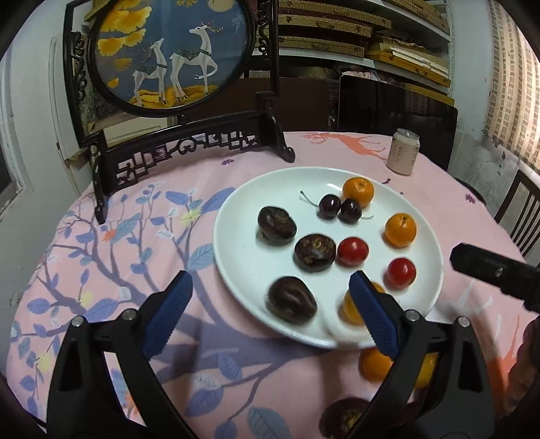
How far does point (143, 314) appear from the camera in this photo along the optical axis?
0.069 metres

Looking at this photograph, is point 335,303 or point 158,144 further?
point 158,144

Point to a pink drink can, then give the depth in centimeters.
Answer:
(402, 151), 35.1 centimeters

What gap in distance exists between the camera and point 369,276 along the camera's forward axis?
0.188 metres

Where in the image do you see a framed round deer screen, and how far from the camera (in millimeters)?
(169,54), 239 millimeters

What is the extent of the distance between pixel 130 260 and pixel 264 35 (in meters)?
0.444

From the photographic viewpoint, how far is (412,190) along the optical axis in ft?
1.076

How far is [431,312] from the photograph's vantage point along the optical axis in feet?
0.490

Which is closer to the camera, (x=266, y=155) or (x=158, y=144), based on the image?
(x=158, y=144)

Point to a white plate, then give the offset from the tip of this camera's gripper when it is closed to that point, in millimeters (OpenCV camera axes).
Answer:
(250,257), offset (-20, 9, 75)

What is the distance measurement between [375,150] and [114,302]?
604mm

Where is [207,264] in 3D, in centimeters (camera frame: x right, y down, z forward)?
(-6.3, 5.1, 19.9)

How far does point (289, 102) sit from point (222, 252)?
103.2cm

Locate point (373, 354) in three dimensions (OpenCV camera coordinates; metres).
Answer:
(0.077, 0.105, 0.114)

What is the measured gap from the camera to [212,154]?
1.404 ft

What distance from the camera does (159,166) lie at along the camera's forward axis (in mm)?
389

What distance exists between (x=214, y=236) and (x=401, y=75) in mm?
1425

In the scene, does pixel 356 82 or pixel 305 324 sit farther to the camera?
pixel 356 82

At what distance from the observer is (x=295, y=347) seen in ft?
0.468

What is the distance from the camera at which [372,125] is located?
0.995 m
